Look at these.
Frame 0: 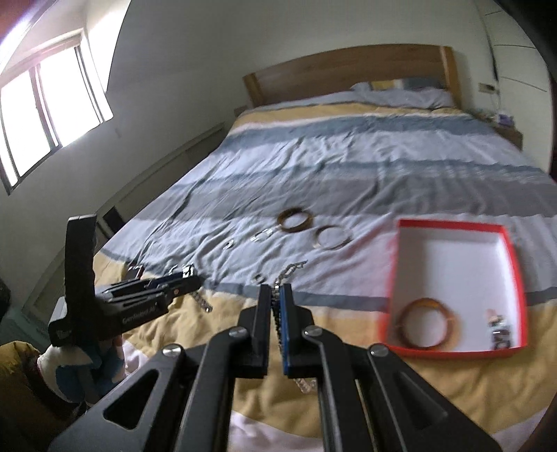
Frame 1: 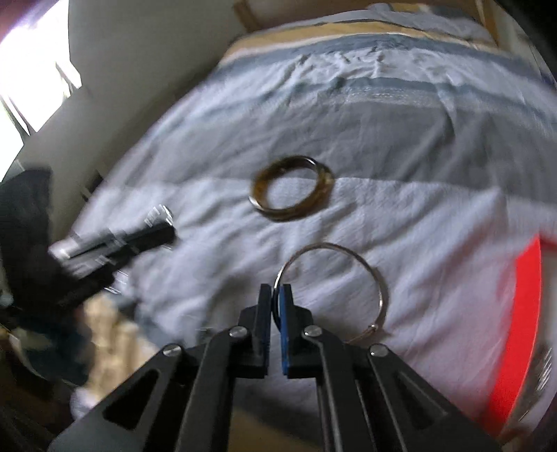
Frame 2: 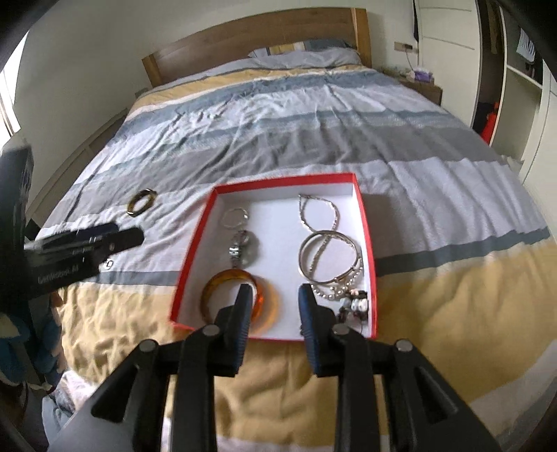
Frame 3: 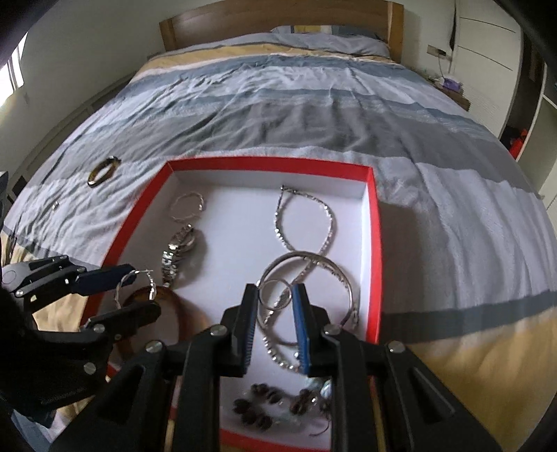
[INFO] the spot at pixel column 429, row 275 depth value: 13.7 centimetres
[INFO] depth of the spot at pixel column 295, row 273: 15.6 centimetres
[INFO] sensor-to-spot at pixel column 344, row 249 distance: 16.1 centimetres
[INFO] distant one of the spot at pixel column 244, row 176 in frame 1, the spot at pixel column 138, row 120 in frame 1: the spot at pixel column 138, row 120 in frame 1
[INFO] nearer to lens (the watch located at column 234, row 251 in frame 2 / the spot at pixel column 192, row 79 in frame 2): the watch located at column 234, row 251 in frame 2
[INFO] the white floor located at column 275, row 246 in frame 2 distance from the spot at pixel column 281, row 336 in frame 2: 11.0 centimetres
